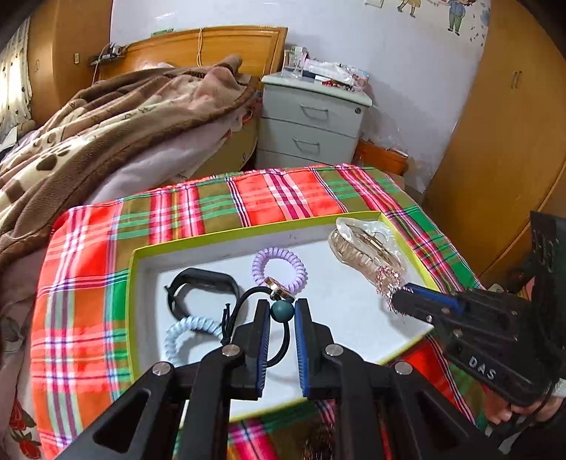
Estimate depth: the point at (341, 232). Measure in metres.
0.221 metres
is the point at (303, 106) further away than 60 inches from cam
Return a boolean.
false
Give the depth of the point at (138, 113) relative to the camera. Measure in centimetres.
61.9 centimetres
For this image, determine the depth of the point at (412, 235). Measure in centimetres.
29.0 centimetres
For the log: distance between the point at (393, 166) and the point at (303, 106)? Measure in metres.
0.579 metres
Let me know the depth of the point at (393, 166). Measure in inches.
40.7 inches
